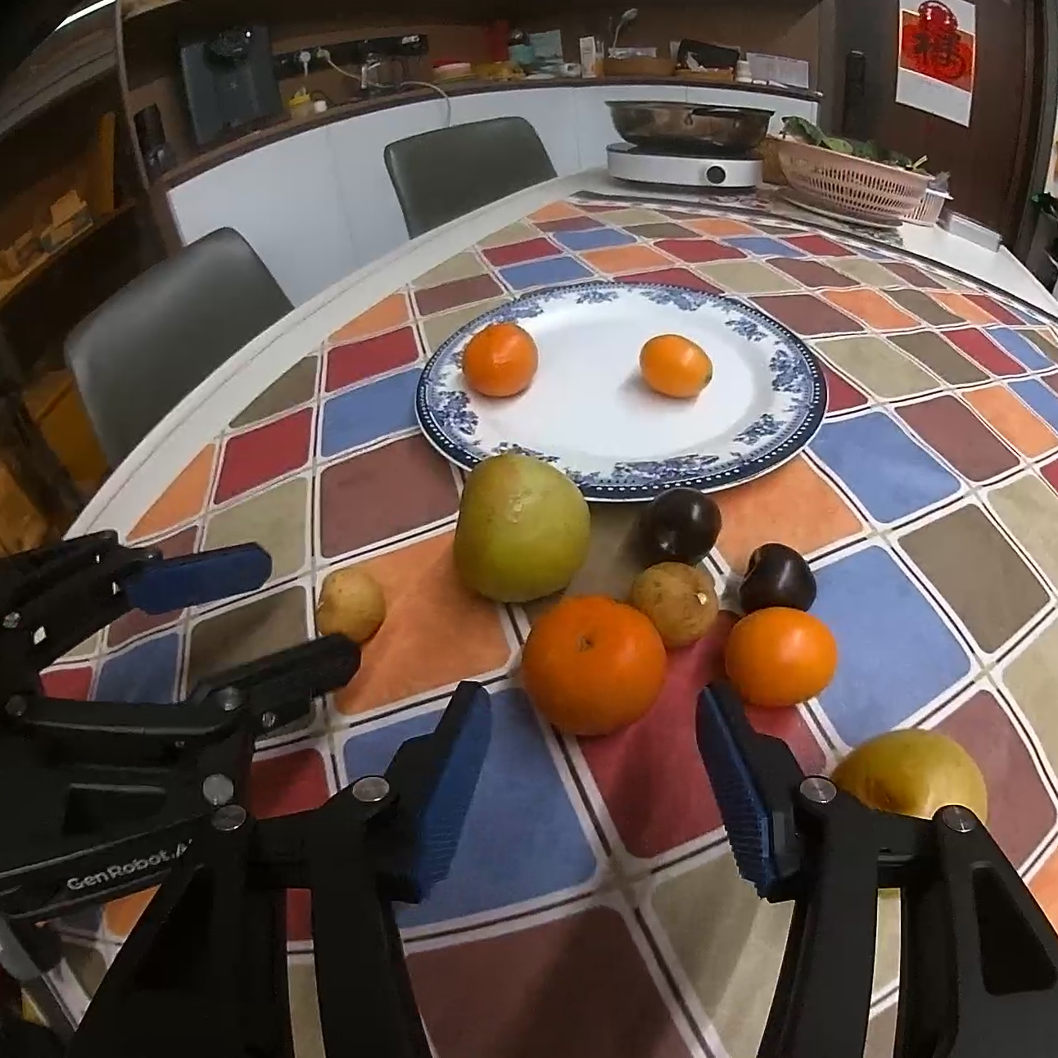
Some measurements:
With focus locked on the yellow-green fruit at x=906, y=771, does the big green fruit at x=524, y=520 sit in front of the focus or behind the focus?
behind the focus
Would you be wrong to say the yellow-green fruit at x=906, y=771 is in neither the centre nor the right of the picture?
yes
Which side of the small orange at x=779, y=649 would I tap, left or right as seen in the image, to move it farther from the big green fruit at x=524, y=520?
left
Sorting detections by x descending, would the yellow-green fruit at x=906, y=771 come before or after an object sitting exactly at the image centre?
before
Moving the big green fruit at x=524, y=520 and the yellow-green fruit at x=906, y=771 only sideways so that one eclipses the other as seen from the camera, which gets eclipsed, the big green fruit at x=524, y=520 or the yellow-green fruit at x=906, y=771?
the big green fruit
